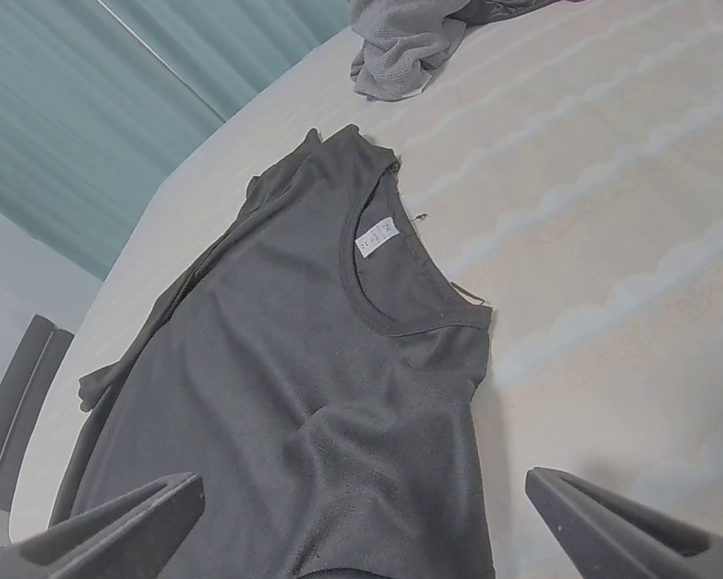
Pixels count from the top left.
Between point (268, 100) and point (436, 541), the greater distance from the camera belongs to point (268, 100).
Relative to the camera, point (214, 536) sits at a depth of 182 millimetres.
In camera coordinates, point (421, 227) has a depth of 248 millimetres.
Between point (422, 286) and point (298, 554), the object deeper in the scene is point (422, 286).
Along the camera's viewing axis, point (404, 379) is 177 millimetres out.
As the crow flies, point (421, 227) to point (404, 379) is 115 millimetres.
The 3D distance between point (268, 100) and point (422, 286) comes to 993 millimetres.
The Euclidean distance from point (298, 554) to point (436, 541) measures 72 millimetres.
